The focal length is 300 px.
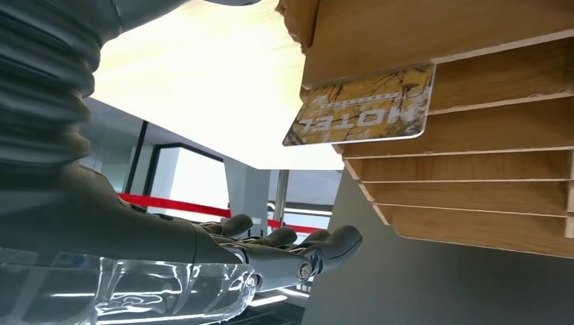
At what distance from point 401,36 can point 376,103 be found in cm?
3.4

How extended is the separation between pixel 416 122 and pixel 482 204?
108mm

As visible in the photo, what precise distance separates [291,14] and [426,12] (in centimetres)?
6.0

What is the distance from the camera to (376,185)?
209 mm

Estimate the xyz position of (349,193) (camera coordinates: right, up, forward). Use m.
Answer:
(0.067, -0.036, 0.333)

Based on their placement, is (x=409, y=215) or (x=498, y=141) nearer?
(x=498, y=141)

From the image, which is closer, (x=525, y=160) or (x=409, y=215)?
(x=525, y=160)

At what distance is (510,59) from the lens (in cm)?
12.1

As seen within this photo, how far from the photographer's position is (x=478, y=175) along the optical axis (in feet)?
0.521

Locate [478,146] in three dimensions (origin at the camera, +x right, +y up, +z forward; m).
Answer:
(0.089, 0.006, 0.140)

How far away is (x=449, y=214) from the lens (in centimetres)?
20.5

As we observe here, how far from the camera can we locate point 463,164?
6.49 inches

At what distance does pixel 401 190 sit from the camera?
20.3 centimetres

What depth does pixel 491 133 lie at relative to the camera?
0.138 meters

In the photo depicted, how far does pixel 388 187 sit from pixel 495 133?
0.268 ft

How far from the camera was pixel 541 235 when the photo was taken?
17.4 centimetres

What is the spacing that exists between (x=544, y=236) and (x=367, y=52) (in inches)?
5.96

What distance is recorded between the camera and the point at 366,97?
0.121 meters

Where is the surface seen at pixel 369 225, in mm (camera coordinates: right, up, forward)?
(82, -66, 305)

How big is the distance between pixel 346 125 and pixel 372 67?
0.032 metres

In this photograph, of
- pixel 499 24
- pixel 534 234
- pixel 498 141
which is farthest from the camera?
pixel 534 234

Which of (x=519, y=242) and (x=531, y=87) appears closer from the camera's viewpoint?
(x=531, y=87)

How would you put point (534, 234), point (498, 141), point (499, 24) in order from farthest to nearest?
1. point (534, 234)
2. point (498, 141)
3. point (499, 24)
